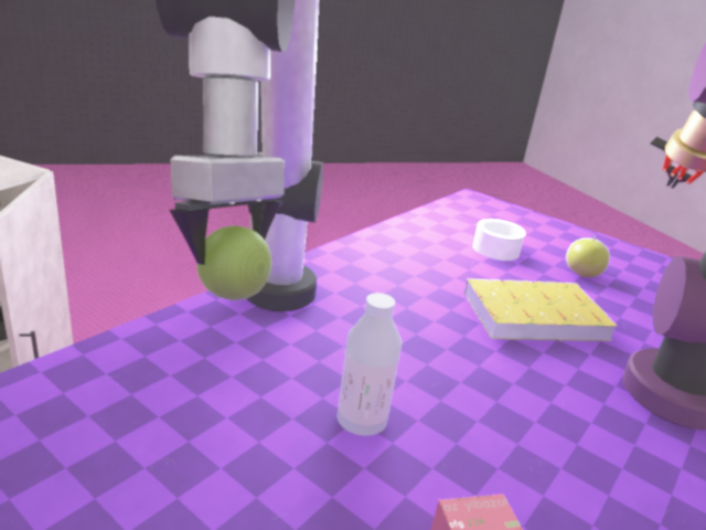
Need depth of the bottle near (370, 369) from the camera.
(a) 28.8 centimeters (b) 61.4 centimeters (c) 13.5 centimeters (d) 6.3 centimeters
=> b
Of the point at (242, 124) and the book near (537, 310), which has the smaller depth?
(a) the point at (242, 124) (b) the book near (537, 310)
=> a
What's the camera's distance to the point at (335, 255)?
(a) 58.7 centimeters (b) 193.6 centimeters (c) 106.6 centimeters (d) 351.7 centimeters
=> c
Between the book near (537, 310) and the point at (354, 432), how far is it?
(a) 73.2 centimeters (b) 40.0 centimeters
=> b
